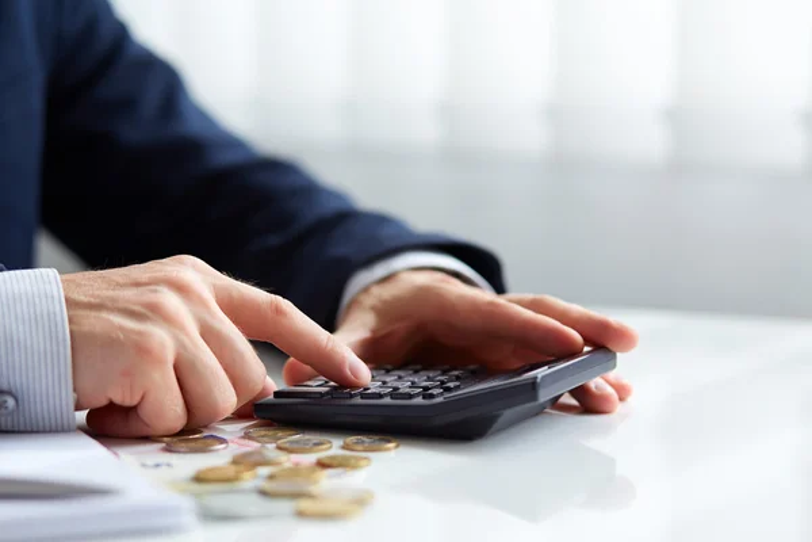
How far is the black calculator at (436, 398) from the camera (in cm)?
79.4
